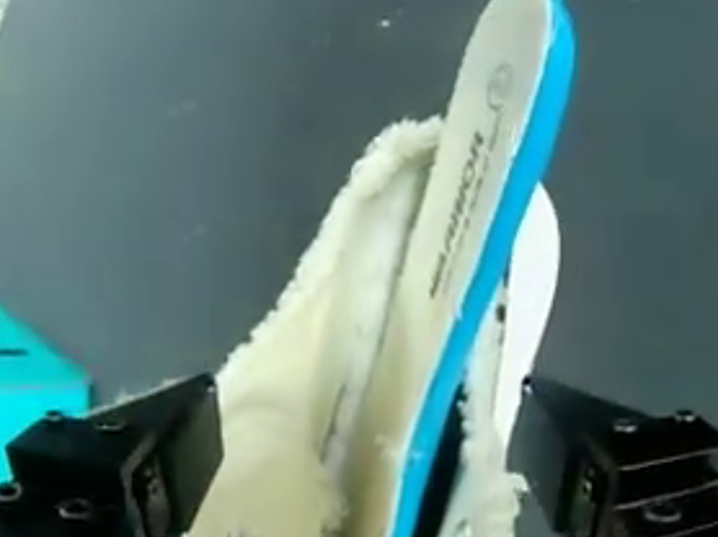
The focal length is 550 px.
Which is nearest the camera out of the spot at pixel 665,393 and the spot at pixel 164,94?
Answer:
spot at pixel 665,393
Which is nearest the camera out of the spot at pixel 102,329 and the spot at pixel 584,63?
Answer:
spot at pixel 584,63
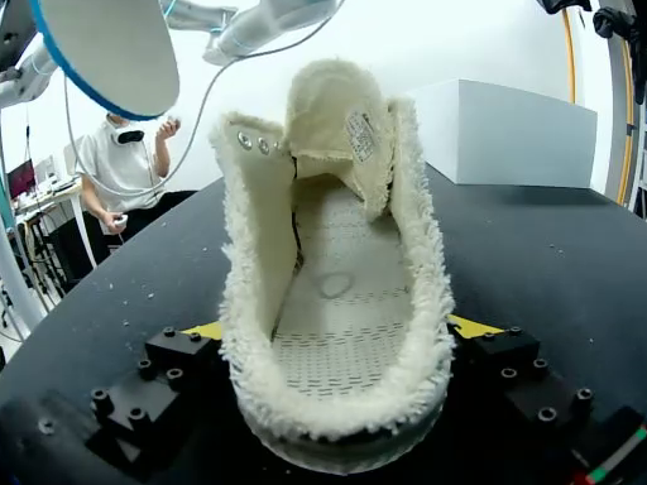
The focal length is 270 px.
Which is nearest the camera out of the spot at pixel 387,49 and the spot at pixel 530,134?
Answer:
spot at pixel 530,134
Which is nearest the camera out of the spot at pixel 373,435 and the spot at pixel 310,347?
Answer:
spot at pixel 373,435
